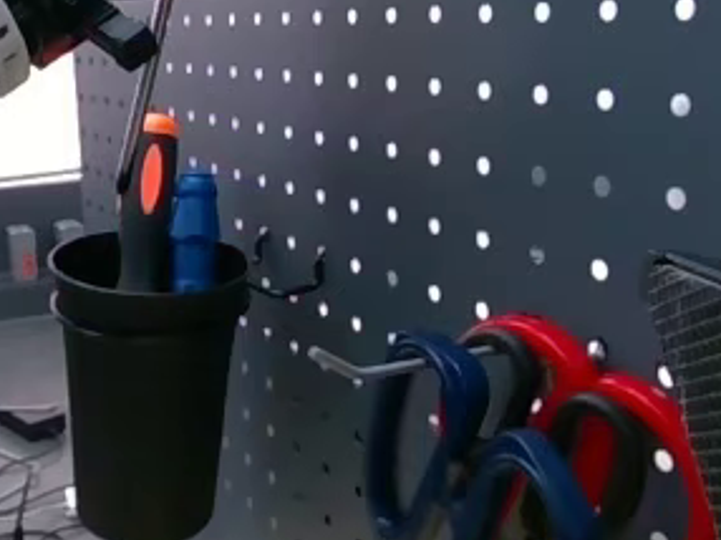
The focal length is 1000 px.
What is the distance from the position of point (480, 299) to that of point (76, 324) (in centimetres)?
16.5

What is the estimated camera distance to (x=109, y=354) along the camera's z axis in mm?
381

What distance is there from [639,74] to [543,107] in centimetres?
3.3

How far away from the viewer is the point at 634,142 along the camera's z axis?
0.249m

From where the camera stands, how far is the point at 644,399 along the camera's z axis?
9.88 inches

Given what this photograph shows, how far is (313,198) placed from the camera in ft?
1.281

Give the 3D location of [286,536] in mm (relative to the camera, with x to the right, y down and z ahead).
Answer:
(-35, 122, 469)

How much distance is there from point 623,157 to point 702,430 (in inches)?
6.21

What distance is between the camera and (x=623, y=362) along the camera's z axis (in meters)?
0.262

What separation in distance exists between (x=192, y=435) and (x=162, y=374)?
3.4cm

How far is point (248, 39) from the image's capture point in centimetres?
41.7

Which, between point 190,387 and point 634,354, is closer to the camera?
point 634,354

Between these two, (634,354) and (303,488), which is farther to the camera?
(303,488)

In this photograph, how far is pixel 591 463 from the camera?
0.263m

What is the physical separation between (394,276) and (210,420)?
0.111m

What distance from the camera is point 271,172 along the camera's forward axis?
41.7cm

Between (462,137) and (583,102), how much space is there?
0.051 metres

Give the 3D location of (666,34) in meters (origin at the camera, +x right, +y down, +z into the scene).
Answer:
(0.070, -0.054, 0.237)

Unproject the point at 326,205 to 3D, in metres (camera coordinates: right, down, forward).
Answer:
(-0.014, -0.025, 0.384)

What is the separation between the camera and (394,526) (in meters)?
0.344
